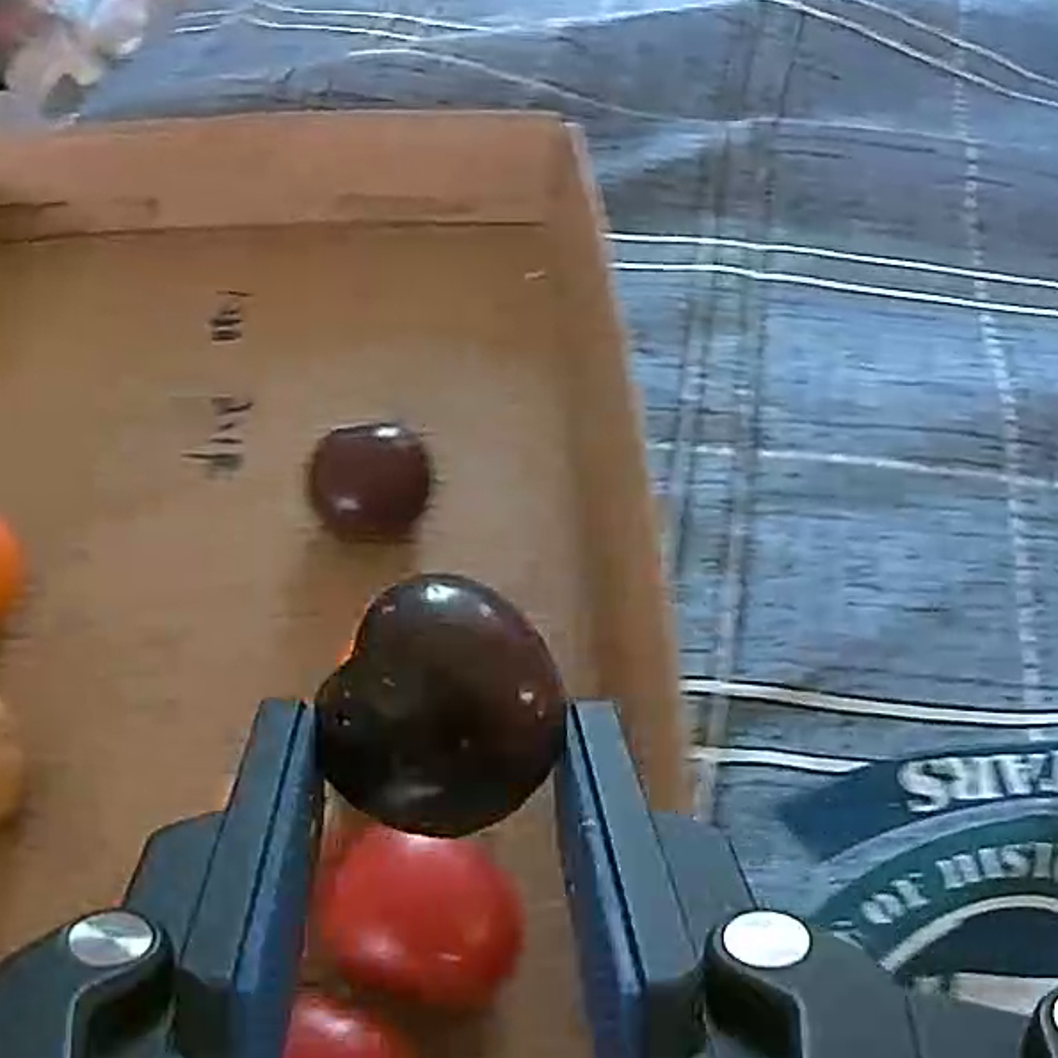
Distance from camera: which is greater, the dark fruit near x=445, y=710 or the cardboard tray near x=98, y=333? The cardboard tray
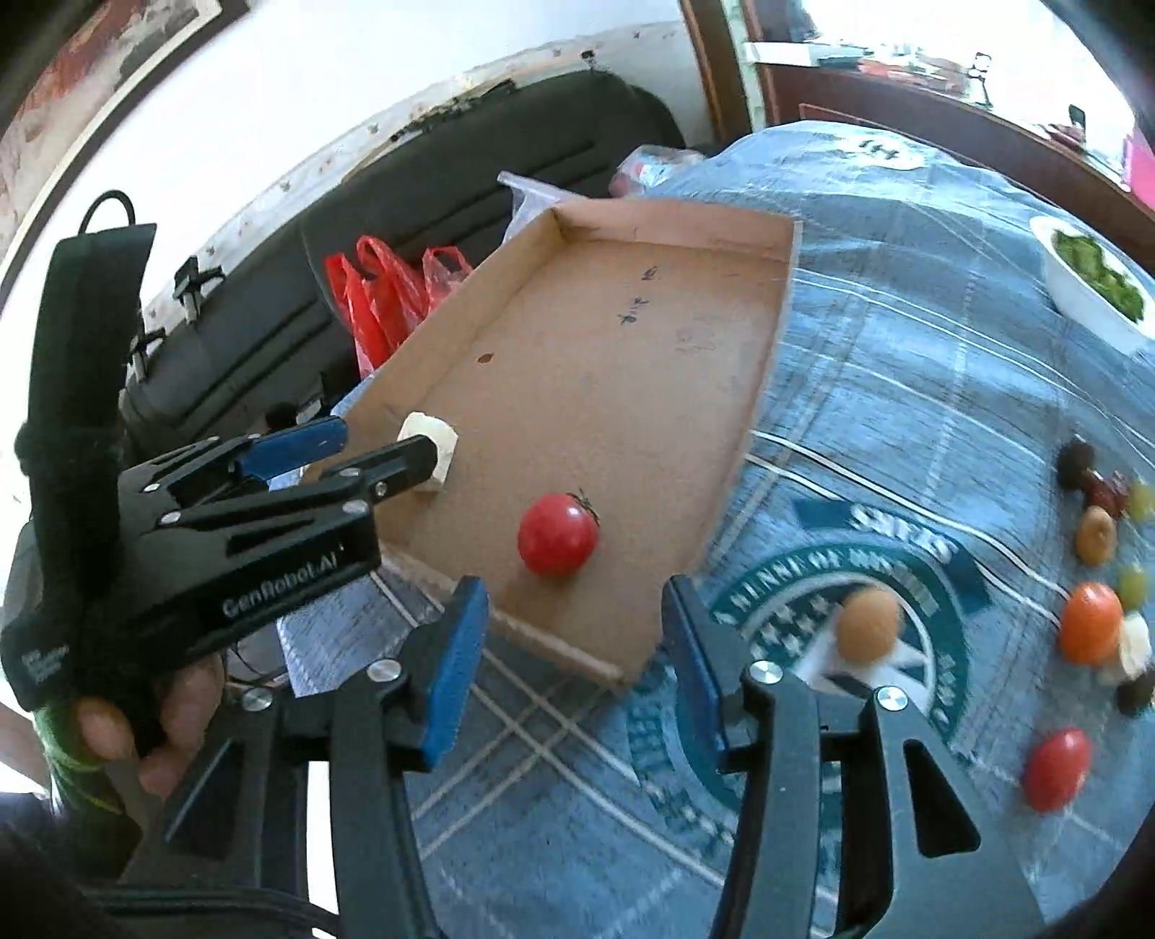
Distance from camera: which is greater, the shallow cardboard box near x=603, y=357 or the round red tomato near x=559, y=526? The shallow cardboard box
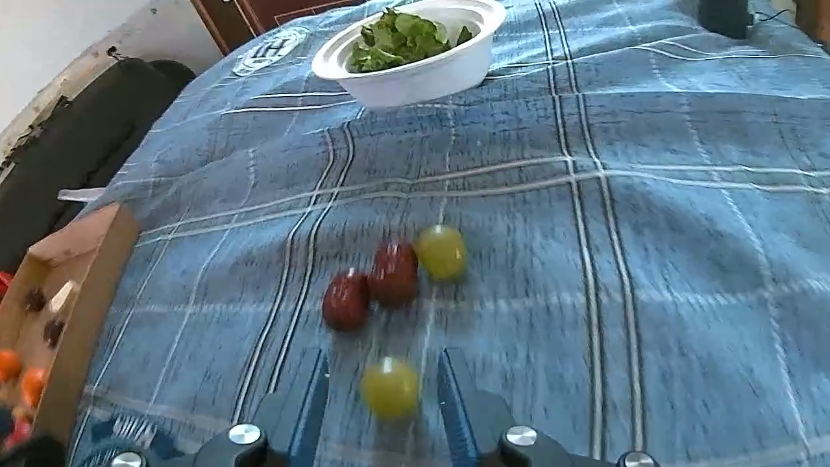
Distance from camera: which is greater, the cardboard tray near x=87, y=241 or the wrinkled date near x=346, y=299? The cardboard tray
